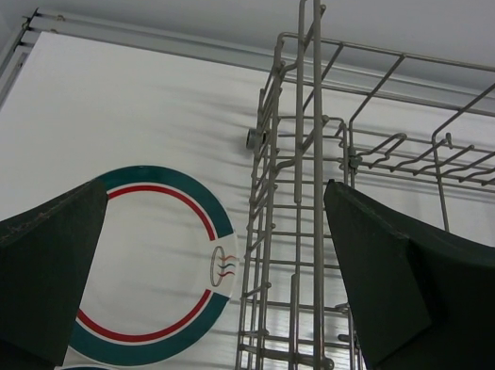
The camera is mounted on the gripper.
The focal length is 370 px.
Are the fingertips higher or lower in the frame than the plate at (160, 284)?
Higher.
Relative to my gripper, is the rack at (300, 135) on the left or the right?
right
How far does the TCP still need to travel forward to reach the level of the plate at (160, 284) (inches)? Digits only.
2.0
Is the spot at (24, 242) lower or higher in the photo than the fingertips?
Lower.
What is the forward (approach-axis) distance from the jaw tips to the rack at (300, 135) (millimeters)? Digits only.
82
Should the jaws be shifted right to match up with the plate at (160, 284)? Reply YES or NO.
NO.
